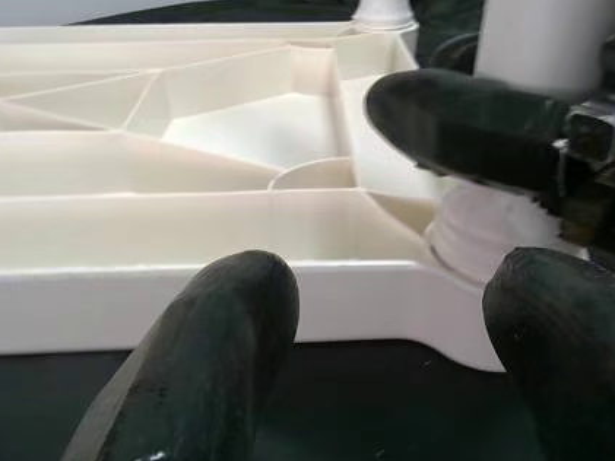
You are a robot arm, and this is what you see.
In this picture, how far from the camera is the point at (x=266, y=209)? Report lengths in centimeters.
20.3
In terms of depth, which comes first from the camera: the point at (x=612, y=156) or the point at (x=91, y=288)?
point at (x=612, y=156)
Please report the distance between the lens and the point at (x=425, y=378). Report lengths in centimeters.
19.5
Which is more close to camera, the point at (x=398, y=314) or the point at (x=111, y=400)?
point at (x=111, y=400)
